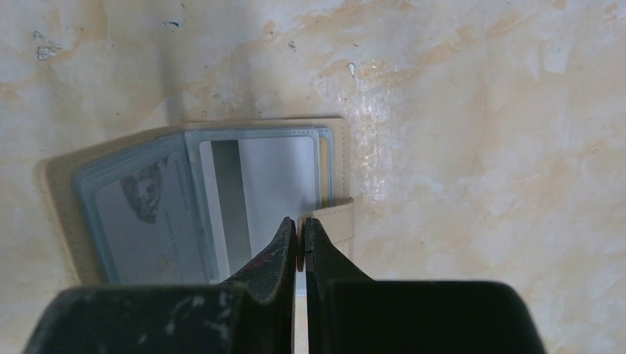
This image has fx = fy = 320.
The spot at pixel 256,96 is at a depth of 6.1 in.
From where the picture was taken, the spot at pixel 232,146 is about 6.1 in away.
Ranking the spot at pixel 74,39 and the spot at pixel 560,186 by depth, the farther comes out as the spot at pixel 560,186.
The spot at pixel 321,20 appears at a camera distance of 5.7 in.
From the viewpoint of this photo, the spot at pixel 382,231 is 7.2 in away.
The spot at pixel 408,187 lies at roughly 6.9 in from the camera.
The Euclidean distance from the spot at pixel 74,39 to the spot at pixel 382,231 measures 7.0 in.
